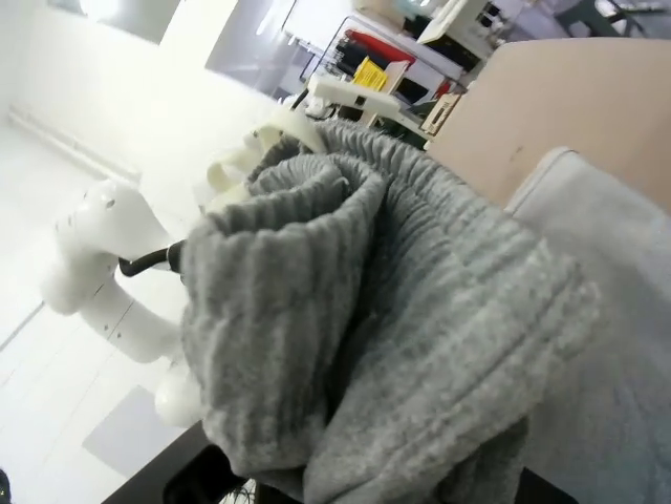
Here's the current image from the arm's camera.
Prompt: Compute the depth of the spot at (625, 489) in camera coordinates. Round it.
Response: 0.1 meters

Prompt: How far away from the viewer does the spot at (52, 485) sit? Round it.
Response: 1.8 meters

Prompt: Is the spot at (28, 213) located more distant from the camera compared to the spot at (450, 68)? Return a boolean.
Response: false

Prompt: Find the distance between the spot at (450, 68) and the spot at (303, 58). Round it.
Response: 2.8 meters

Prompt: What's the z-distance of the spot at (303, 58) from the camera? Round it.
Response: 5.6 meters

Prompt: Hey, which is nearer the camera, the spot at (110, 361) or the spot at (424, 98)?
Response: the spot at (110, 361)

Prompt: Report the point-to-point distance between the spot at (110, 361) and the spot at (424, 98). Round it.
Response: 4.0 meters

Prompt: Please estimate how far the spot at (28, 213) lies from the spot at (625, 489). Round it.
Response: 4.4 meters

